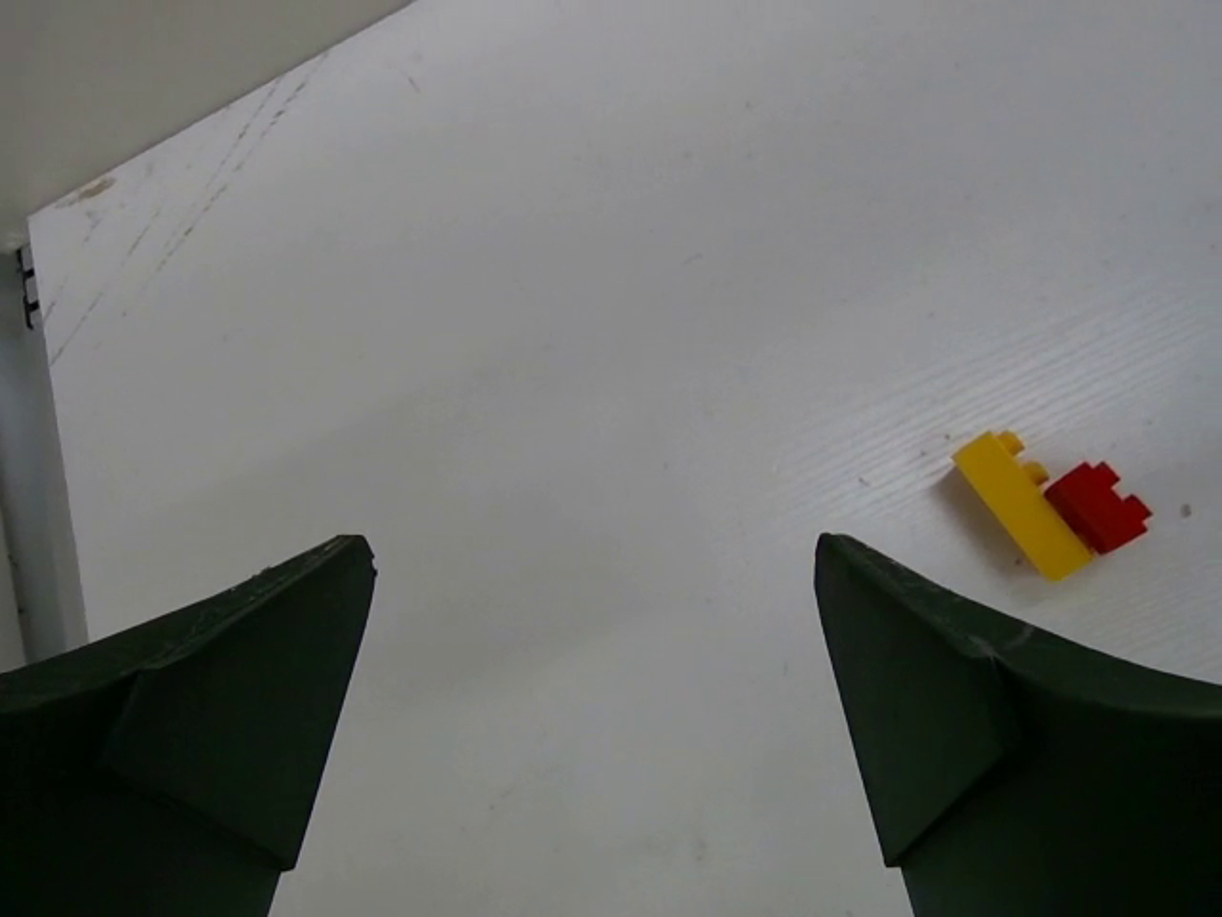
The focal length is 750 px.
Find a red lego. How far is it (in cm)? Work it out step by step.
Position in the image: (1104, 516)
Edges: (1073, 530), (1114, 492)
Size in the image = √((1114 - 1073)² + (530 - 492)²) = 56 px
Physical size ≈ 1.9 cm
Distance from the camera = focal length · physical size / size in the image = 750 · 1.9 / 56 = 25.4 cm
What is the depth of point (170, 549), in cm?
42.1
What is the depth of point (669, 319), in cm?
39.0
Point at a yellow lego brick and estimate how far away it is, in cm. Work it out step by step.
Position in the image: (1007, 482)
Edges: (978, 439), (1079, 569)
Size in the image = √((1079 - 978)² + (569 - 439)²) = 165 px
Physical size ≈ 6.2 cm
Distance from the camera = focal length · physical size / size in the image = 750 · 6.2 / 165 = 28.2 cm
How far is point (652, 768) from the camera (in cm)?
33.2
